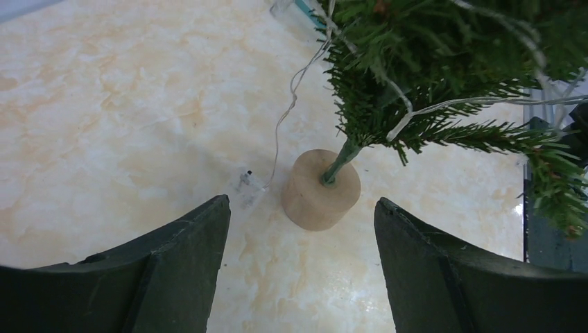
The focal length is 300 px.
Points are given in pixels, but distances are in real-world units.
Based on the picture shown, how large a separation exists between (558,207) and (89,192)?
0.354 metres

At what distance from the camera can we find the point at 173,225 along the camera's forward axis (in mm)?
104

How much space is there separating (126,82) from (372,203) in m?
0.333

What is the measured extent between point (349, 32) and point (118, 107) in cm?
30.3

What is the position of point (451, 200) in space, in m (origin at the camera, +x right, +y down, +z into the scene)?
(0.205, 0.046, 0.402)

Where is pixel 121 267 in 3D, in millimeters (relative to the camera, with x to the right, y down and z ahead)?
(-39, 22, 65)

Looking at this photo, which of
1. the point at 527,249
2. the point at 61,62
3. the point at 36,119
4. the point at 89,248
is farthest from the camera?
the point at 527,249

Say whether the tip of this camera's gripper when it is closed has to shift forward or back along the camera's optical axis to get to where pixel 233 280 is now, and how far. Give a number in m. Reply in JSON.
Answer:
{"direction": "forward", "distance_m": 0.124}

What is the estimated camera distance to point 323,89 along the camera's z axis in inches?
17.88

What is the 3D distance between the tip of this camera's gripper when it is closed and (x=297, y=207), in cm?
15.7

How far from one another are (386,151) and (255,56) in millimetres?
241

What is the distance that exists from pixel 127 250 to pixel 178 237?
0.57 inches

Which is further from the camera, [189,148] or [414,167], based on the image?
[414,167]

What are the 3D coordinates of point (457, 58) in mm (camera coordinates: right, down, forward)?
(69, -47, 129)

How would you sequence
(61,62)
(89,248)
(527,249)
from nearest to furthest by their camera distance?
(89,248) → (61,62) → (527,249)

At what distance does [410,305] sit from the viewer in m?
0.098

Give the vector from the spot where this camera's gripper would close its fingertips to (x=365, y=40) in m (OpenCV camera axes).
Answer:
(0.031, -0.078, -0.010)

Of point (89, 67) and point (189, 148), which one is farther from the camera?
point (89, 67)

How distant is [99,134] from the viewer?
1.035 feet

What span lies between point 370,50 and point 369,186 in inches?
10.08

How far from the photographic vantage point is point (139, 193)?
0.961 feet

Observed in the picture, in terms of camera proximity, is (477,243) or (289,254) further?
(477,243)

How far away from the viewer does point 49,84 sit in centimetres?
33.1

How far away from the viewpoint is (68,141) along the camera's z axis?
30.2 cm

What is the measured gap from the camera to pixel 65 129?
308 mm

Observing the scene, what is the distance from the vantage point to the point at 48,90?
0.327m

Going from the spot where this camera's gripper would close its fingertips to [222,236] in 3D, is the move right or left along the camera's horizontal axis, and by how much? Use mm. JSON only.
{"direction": "left", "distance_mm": 35}
